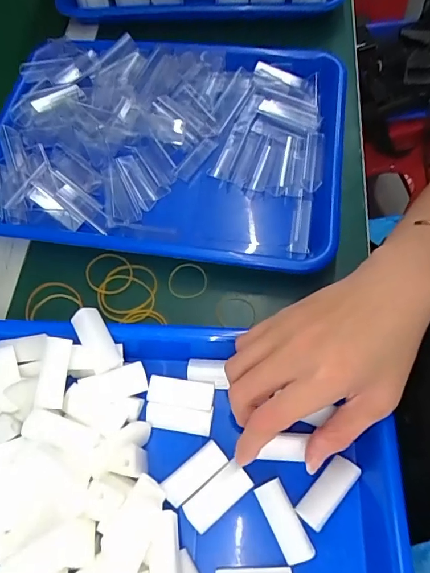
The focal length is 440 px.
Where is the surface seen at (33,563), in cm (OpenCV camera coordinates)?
(-10.0, 15.2, 23.9)

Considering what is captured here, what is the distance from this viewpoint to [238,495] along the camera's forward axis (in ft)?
0.94

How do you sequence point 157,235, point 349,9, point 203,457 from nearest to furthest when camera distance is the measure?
point 203,457 < point 157,235 < point 349,9

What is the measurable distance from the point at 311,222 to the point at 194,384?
174mm

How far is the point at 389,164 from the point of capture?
81.0 centimetres

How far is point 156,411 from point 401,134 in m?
0.69

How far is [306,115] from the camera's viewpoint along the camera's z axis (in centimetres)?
41.4

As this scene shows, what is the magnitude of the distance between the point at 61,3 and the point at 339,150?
34.9cm

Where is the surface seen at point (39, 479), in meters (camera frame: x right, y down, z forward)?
(-0.102, 0.111, 0.250)

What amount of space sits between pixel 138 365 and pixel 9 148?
0.24 m

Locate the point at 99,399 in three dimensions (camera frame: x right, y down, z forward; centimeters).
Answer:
(-8.0, 7.8, 30.1)

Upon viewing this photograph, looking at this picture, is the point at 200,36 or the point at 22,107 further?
the point at 200,36

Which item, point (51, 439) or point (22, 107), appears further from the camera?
point (22, 107)

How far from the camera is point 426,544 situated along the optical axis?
0.31 m

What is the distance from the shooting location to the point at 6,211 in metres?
0.38

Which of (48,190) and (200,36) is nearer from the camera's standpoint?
(48,190)

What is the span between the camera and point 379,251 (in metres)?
0.30

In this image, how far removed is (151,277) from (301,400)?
17.6cm

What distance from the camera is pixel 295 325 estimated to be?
273 mm

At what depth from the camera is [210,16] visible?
47.8cm

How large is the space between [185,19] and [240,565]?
51.9 cm

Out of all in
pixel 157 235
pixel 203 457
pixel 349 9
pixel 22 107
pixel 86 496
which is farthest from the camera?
pixel 349 9

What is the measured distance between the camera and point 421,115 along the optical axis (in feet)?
2.48
